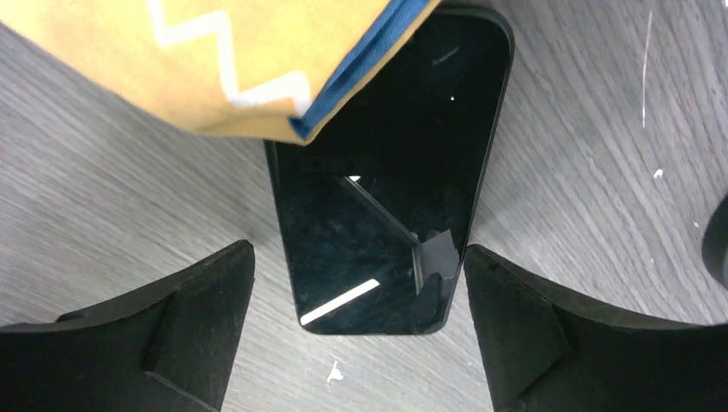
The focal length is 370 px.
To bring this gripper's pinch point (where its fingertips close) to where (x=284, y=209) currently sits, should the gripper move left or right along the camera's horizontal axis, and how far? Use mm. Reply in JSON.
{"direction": "left", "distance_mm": 27}

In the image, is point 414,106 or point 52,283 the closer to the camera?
point 414,106

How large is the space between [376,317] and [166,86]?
0.434ft

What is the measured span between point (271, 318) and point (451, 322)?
0.299 feet

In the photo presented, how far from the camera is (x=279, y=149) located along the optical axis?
4.76 inches

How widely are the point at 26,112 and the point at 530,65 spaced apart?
0.16 m

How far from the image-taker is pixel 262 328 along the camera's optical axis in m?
0.19

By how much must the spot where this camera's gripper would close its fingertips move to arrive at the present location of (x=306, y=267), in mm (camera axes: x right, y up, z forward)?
(-21, -7, 5)

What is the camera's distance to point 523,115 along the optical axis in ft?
0.40

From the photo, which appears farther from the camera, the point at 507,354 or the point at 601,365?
the point at 507,354

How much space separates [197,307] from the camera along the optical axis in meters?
0.10

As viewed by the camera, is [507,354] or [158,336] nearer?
[158,336]

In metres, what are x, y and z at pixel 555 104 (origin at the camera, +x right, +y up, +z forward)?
(0.062, 0.033, 0.118)

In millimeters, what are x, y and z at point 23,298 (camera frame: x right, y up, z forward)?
(-167, -44, 180)

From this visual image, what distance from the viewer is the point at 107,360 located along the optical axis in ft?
0.21

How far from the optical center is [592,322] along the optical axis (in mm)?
70

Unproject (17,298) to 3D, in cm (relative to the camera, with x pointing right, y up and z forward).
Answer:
(-17.0, -4.4, 18.0)

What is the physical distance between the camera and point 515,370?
100mm

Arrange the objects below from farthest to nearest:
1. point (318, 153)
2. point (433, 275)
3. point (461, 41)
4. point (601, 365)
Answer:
point (433, 275) > point (318, 153) > point (461, 41) > point (601, 365)

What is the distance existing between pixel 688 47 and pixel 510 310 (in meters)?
0.09

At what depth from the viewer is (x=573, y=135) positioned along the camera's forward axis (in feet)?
0.41

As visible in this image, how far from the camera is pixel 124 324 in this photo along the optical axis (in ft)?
0.23

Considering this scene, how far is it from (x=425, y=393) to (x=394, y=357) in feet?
0.16

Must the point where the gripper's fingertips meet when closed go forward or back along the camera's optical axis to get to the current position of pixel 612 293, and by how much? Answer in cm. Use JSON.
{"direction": "forward", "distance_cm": 2.6}

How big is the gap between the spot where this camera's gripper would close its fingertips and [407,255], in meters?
0.02

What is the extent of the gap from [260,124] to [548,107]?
9.0 centimetres

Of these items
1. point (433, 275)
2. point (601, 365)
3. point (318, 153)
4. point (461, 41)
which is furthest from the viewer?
point (433, 275)
